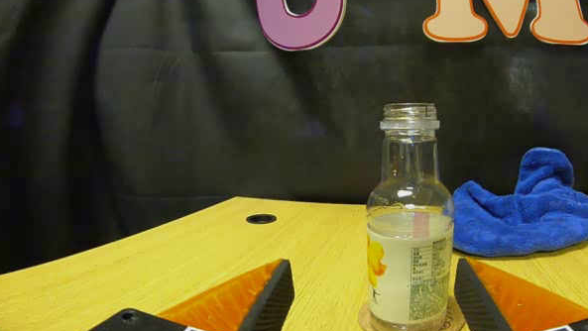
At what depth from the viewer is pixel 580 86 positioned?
37.1cm

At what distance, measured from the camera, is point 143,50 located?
63.2cm

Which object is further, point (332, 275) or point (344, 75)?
point (344, 75)

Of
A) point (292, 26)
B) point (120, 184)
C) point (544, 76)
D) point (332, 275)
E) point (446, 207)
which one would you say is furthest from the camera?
point (120, 184)

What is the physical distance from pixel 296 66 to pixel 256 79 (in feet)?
0.295

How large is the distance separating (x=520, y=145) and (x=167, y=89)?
28.21 inches

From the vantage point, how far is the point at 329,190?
59.9 cm

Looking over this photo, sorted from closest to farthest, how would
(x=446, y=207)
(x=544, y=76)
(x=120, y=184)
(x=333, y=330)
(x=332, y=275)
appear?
(x=446, y=207) → (x=333, y=330) → (x=332, y=275) → (x=544, y=76) → (x=120, y=184)

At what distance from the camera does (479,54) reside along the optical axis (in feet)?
1.429

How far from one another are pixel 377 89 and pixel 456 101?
0.462ft

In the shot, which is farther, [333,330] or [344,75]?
[344,75]

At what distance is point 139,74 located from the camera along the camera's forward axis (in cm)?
64.4

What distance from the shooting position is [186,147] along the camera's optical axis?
668mm

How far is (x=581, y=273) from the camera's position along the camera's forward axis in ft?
0.650

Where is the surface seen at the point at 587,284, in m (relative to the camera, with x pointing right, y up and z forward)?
(0.248, -0.140, 0.176)

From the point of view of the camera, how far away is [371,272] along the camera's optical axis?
0.643ft

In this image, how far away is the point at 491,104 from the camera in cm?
44.8

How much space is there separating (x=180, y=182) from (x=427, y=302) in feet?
2.004

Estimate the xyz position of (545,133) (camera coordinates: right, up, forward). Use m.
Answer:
(0.429, 0.053, 0.419)

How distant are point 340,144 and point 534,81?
37.6cm

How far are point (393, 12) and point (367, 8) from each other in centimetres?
4.9

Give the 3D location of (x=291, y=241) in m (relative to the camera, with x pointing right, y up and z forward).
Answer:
(-0.008, -0.119, 0.432)

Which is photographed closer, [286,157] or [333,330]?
[333,330]
